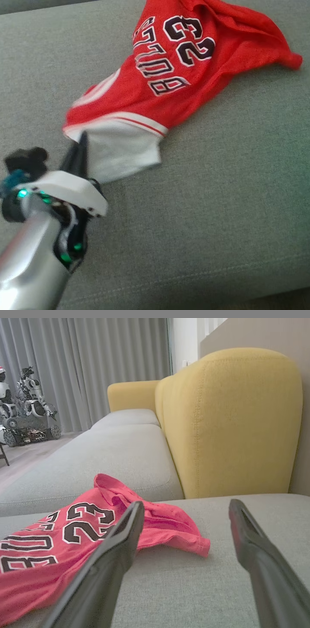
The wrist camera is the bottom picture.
I'd like the distance from the camera to the point at column 286, row 362. (Unit: millimeters) Reply in plain English. -> Somewhere near 485 mm.
I'd like the distance from the camera to the point at column 30, row 334. (Unit: millimeters) Reply in plain English. -> Somewhere near 3337 mm.
I'd like the distance from the camera to the yellow backrest at pixel column 230, row 425. (Unit: millimeters) Reply in plain English. -> Somewhere near 509 mm.
I'd like the distance from the camera to the point at column 131, row 427. (Unit: millimeters) Reply in plain English. -> Somewhere near 1440 mm.
I'd like the distance from the camera to the point at column 167, row 534. (Unit: millimeters) Reply in plain English. -> Somewhere near 285 mm.
I'd like the distance from the camera to the point at column 295, row 546. (Unit: millimeters) Reply in plain English. -> Somewhere near 278 mm.
